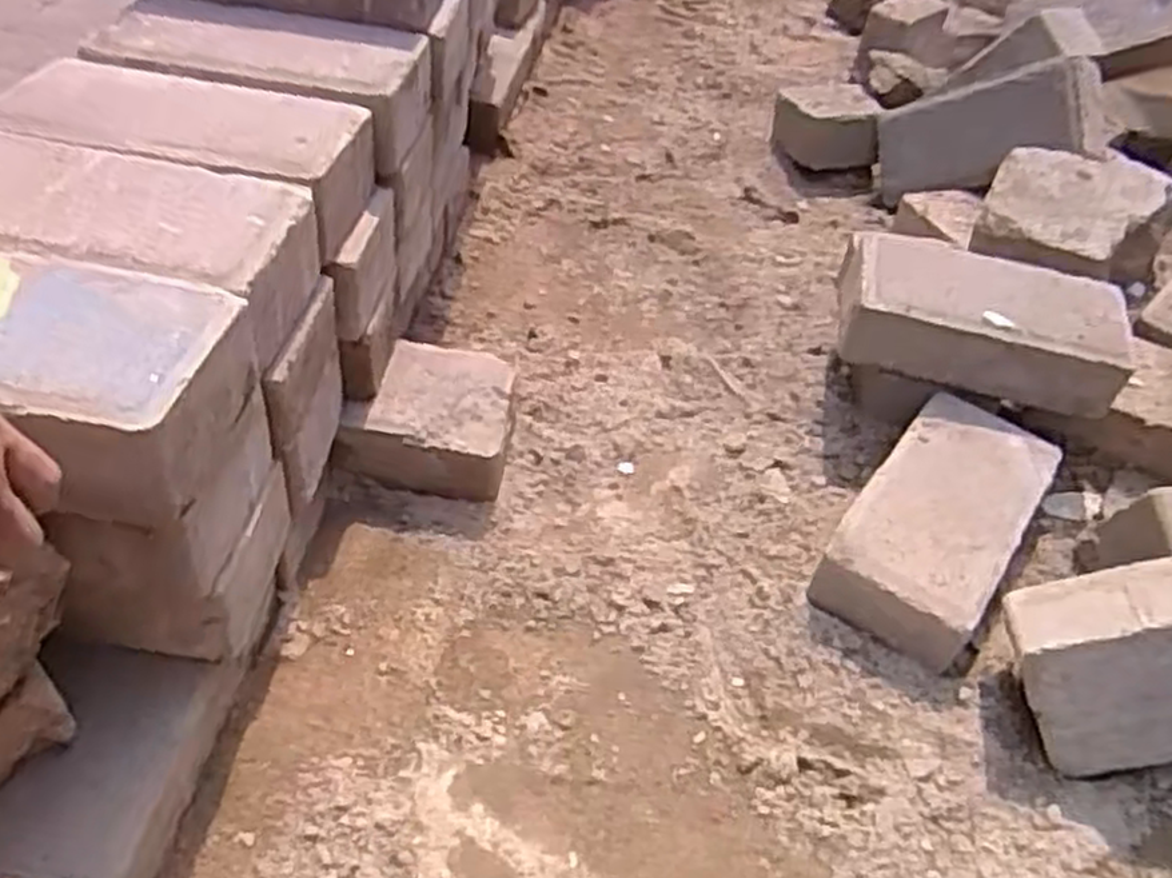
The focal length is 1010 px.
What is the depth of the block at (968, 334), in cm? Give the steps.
Endpoints: (837, 289), (1132, 360)
Actual size ≈ 24.0 cm
Size in pixels = √((1132 - 837)² + (360 - 289)²) = 303 px
Distance = focal length × actual size / size in pixels = 1010 × 24.0 / 303 = 80.0 cm
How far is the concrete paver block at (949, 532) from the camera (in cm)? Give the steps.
Endpoints: (990, 413), (874, 637)
Actual size ≈ 18.1 cm
Size in pixels = √((990 - 874)² + (637 - 413)²) = 252 px
Distance = focal length × actual size / size in pixels = 1010 × 18.1 / 252 = 72.5 cm
